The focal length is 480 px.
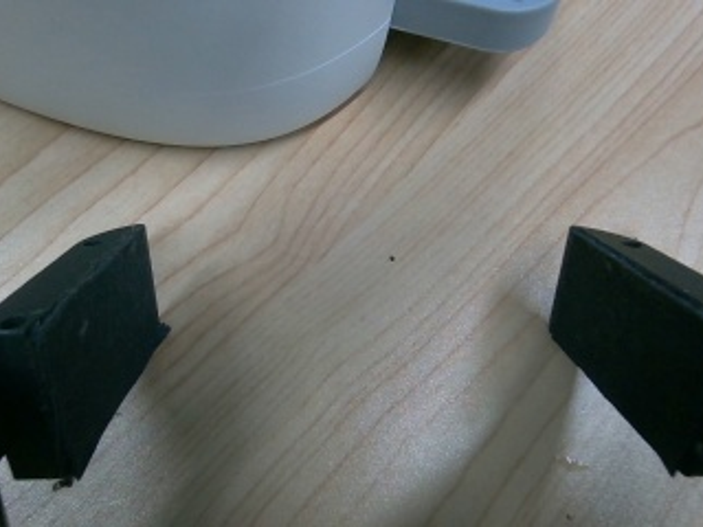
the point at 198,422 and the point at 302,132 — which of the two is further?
the point at 302,132

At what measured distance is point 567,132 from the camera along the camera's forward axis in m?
0.12

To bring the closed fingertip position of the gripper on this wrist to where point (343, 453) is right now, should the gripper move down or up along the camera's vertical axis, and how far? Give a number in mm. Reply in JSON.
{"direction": "down", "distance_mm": 29}

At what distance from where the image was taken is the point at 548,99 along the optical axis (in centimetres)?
13.0

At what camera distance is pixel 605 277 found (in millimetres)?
78

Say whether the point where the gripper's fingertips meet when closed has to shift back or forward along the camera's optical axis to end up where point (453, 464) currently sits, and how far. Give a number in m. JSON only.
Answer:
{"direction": "back", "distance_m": 0.022}

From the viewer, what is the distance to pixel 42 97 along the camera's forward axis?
0.10 metres

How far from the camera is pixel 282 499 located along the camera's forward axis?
0.281ft

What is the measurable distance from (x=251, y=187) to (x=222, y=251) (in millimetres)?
18

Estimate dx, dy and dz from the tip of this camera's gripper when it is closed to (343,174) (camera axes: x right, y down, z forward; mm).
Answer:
(-5, -28, 2)

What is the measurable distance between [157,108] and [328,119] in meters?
0.04

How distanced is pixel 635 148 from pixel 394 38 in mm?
70

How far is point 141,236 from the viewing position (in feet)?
0.28

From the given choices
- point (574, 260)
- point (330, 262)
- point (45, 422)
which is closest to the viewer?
point (45, 422)

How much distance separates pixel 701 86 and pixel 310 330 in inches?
4.99

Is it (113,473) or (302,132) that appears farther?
(302,132)

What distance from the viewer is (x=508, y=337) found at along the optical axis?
0.10m

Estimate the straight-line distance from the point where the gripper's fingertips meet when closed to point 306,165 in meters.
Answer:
0.03

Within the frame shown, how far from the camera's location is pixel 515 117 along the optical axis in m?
0.13

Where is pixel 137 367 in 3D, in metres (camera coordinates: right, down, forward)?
(-0.038, 0.019, 0.082)

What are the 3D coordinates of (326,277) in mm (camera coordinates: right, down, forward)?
(-6, 3, 104)

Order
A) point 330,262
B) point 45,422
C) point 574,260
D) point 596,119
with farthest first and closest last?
point 596,119 → point 330,262 → point 574,260 → point 45,422

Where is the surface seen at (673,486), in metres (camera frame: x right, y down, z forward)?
(0.060, 0.042, 0.092)

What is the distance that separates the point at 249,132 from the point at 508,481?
90 mm

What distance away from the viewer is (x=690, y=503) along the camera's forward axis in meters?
0.09

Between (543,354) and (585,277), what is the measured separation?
0.96 inches

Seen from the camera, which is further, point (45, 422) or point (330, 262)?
point (330, 262)
